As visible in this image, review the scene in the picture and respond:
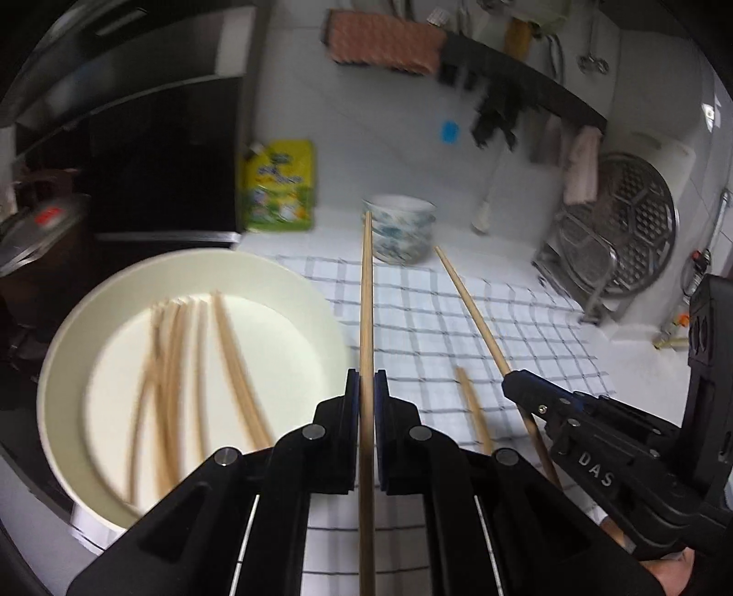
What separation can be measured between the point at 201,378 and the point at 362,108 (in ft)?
1.576

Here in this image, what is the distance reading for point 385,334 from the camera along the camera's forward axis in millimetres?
342

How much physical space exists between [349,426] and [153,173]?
1.820 feet

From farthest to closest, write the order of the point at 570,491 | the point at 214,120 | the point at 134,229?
the point at 134,229
the point at 214,120
the point at 570,491

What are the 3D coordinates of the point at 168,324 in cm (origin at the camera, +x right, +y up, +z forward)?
(-21.8, -1.9, 25.4)

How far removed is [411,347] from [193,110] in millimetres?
498

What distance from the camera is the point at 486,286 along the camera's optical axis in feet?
1.399

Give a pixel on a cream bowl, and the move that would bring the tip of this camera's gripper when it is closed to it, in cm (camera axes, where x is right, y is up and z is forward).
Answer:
[293,293], offset (-7.3, 4.9, 14.7)

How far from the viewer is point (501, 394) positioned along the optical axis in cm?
29.7

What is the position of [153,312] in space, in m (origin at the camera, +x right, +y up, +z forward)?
(-0.251, -0.006, 0.263)

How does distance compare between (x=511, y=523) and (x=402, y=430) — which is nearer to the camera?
(x=511, y=523)

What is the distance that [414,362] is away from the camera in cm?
31.5

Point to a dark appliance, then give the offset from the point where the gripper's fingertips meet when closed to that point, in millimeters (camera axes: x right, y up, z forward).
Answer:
(151, 155), offset (-387, 309, 208)

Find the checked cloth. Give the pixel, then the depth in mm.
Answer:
(435, 321), 378 mm

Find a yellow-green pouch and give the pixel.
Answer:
(281,193)

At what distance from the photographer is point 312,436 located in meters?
0.075

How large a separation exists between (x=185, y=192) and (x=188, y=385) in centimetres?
37.4

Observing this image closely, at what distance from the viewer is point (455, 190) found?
0.510m

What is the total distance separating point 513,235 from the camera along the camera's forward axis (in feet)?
1.892

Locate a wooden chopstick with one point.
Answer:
(366, 293)

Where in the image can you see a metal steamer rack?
(628, 242)

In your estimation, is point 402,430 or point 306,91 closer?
point 402,430

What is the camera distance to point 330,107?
403mm
